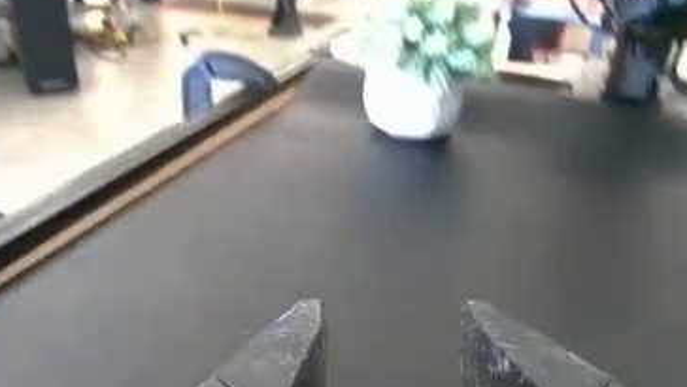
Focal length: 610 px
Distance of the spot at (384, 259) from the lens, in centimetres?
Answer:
39.7 cm
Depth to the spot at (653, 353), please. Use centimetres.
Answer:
32.5 cm
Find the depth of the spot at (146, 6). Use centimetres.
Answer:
512.8 cm
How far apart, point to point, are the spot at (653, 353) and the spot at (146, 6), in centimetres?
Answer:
538.1 cm
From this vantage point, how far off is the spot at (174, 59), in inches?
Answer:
153.8 in
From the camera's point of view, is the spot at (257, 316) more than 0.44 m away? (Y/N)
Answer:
N
